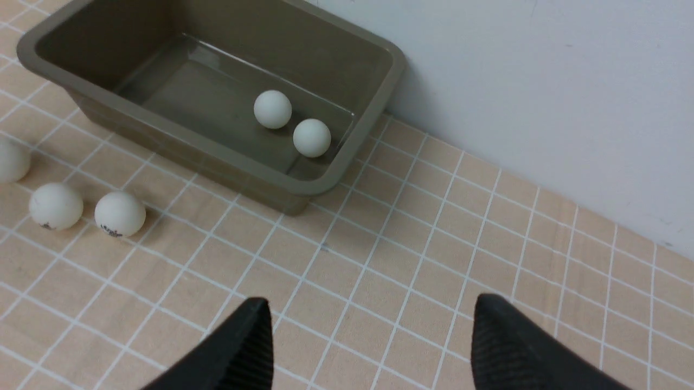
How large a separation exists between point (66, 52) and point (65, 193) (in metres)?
0.15

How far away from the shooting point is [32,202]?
414 mm

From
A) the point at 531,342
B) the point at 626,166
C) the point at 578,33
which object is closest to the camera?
the point at 531,342

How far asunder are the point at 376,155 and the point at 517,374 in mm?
476

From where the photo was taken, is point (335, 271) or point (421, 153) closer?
point (335, 271)

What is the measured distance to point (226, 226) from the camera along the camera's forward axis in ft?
1.54

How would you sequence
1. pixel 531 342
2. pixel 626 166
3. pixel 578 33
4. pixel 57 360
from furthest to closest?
pixel 626 166 > pixel 578 33 > pixel 57 360 > pixel 531 342

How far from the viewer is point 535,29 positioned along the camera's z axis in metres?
0.46

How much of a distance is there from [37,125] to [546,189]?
554mm

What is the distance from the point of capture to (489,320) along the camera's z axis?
0.342 ft

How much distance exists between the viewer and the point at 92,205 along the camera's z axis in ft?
1.50

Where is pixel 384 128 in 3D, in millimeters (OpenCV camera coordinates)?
(32, -90, 587)

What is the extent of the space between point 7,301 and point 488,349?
42.5cm

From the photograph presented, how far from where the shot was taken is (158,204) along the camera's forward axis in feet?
1.54

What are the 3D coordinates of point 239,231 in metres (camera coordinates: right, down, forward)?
(-0.113, 0.026, 0.471)

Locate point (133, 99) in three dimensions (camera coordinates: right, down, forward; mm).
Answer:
(-244, -113, 538)

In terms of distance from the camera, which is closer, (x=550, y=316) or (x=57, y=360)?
(x=57, y=360)

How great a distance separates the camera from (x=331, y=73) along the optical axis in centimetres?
57.0

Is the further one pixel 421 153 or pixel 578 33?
pixel 421 153

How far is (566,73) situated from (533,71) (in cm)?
3.1

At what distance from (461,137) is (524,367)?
20.45 inches

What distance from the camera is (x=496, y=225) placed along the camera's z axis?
21.08 inches

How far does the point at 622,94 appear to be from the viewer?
18.45 inches
